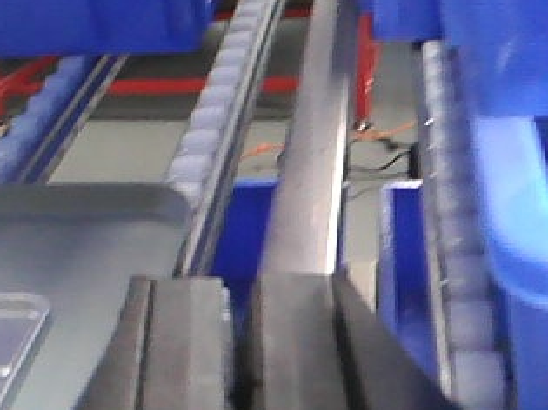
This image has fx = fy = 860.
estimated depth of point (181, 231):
496 mm
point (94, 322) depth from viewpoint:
429 mm
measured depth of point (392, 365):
89 mm
